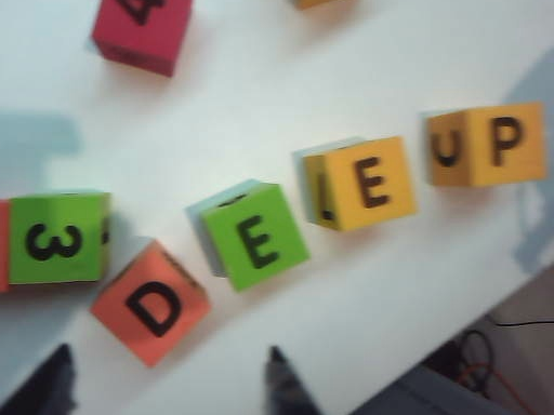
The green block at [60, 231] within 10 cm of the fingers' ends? No.
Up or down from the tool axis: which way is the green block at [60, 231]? Down.
